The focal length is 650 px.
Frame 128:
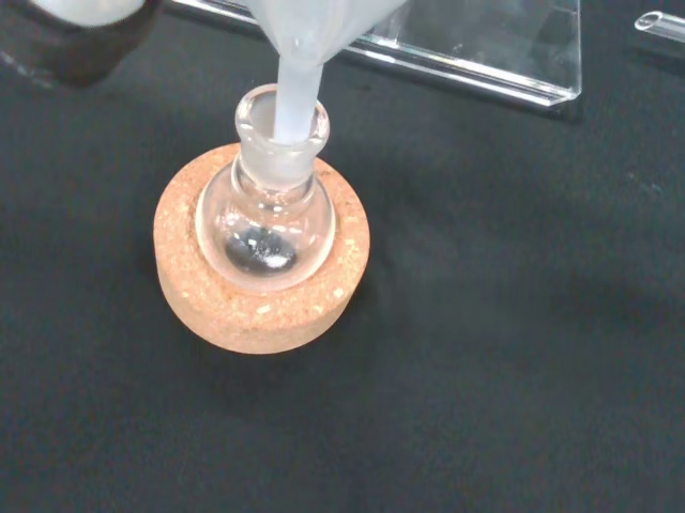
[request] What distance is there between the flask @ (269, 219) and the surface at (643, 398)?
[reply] 0.172 m
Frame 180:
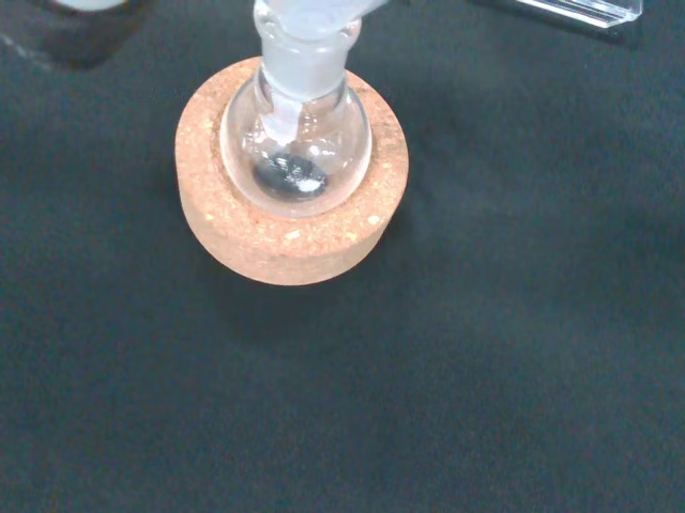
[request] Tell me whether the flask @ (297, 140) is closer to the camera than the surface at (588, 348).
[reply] yes
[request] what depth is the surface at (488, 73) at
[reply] 0.283 m
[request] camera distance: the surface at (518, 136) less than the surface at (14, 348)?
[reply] no
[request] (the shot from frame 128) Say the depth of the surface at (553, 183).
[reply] 0.312 m
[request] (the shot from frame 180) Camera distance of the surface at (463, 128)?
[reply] 0.269 m
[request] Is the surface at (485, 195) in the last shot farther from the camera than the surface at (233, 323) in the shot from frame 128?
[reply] yes
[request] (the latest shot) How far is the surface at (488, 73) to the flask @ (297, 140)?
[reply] 0.122 m
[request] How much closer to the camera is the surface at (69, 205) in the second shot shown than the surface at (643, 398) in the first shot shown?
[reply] 0.044 m
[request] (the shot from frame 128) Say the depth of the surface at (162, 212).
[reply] 0.231 m
